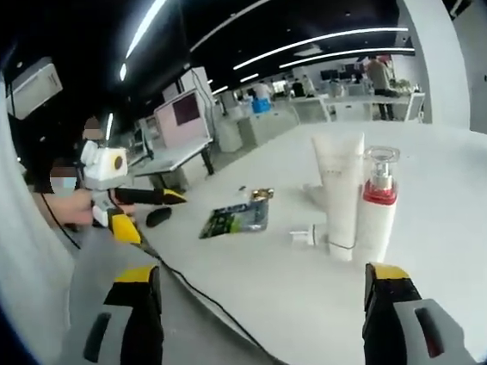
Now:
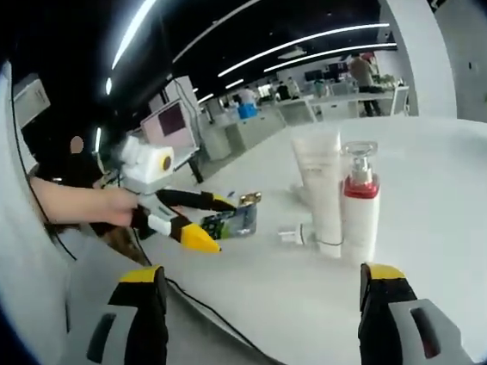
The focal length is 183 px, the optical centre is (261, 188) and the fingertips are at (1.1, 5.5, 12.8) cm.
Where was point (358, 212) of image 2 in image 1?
[374, 217]
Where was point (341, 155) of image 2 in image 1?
[363, 159]
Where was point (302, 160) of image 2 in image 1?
[323, 162]
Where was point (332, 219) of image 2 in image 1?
[347, 222]
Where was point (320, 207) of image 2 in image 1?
[336, 210]
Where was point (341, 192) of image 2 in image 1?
[359, 196]
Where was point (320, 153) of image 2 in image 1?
[342, 156]
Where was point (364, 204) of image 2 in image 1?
[381, 210]
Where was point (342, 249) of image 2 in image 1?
[354, 252]
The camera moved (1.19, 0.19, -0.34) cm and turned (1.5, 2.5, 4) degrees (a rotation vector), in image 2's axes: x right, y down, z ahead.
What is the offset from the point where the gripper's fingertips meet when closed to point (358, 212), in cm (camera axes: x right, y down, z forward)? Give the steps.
Same point in image 1: (374, 217)
Lens distortion: too large to triangulate
Depth ~ 17.4 cm
Right of the camera ~ 10.3 cm
Down from the camera ~ 2.5 cm
Offset = (right, down, depth) - fingertips = (10.3, 2.5, 17.4) - (1.1, 5.5, 12.8) = (9.2, -3.0, 4.6) cm
Between the fingers? no
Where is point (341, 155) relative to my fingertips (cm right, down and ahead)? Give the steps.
Same point in image 1: (363, 159)
Lens distortion: too large to triangulate
Depth ~ 17.0 cm
Right of the camera ~ 8.0 cm
Down from the camera ~ -3.3 cm
Offset = (right, down, depth) - fingertips = (8.0, -3.3, 17.0) - (1.1, 5.5, 12.8) = (6.9, -8.8, 4.2) cm
Between the fingers? no
